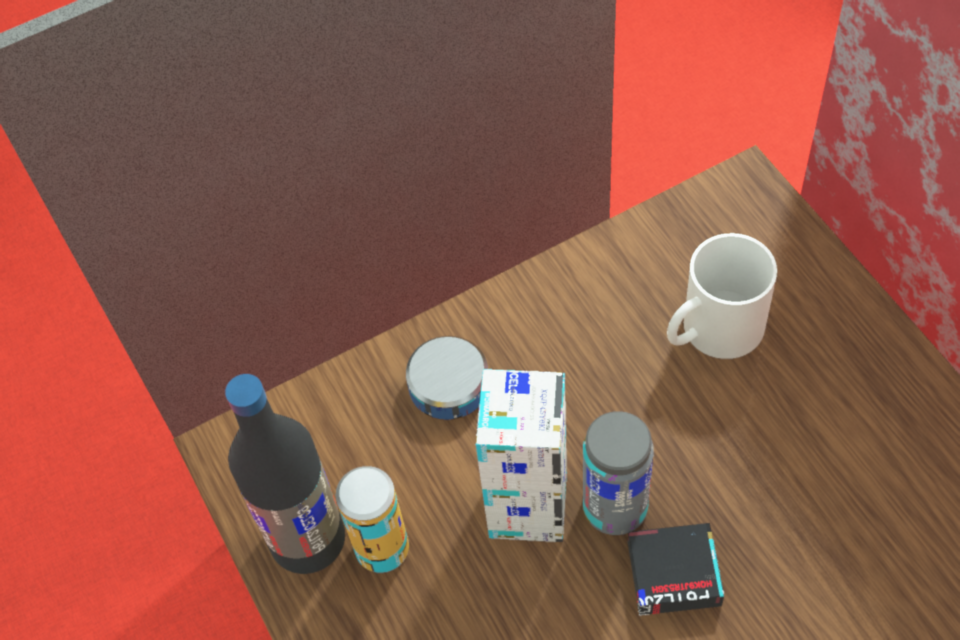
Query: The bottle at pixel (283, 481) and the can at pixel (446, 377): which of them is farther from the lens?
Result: can
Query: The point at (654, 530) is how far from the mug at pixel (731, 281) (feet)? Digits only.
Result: 1.0
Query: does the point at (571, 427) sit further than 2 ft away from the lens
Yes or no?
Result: yes
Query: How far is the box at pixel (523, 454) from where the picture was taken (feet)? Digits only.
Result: 3.9
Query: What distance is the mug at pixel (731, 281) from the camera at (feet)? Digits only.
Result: 4.8
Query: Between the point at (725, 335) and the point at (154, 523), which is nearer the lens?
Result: point at (725, 335)
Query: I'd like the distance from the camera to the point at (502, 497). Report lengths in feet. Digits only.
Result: 4.1
